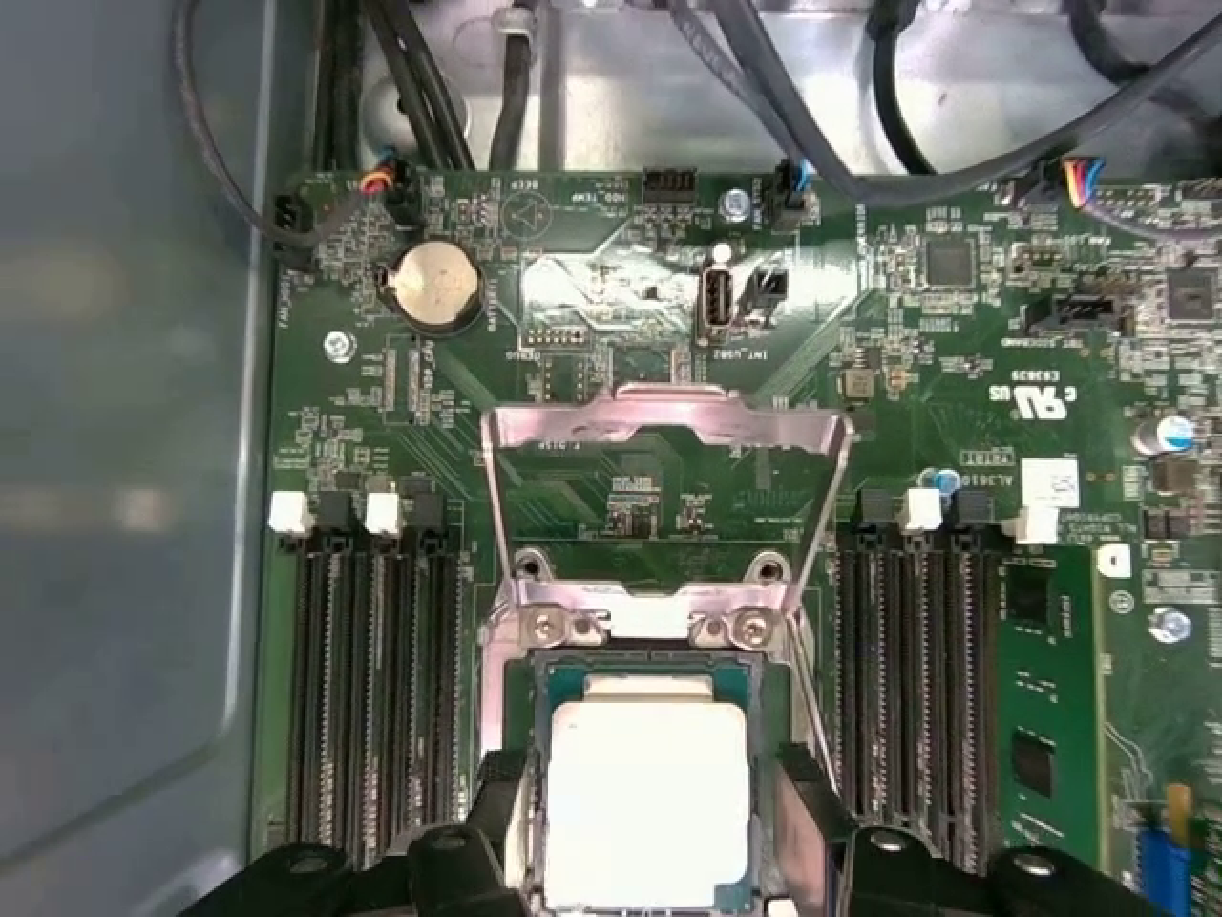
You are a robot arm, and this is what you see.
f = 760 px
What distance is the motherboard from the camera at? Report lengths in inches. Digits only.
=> 6.6
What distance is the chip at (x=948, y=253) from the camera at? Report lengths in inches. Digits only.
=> 7.1
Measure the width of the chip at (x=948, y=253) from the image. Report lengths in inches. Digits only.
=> 0.5
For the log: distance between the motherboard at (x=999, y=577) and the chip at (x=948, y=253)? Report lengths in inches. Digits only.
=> 3.1
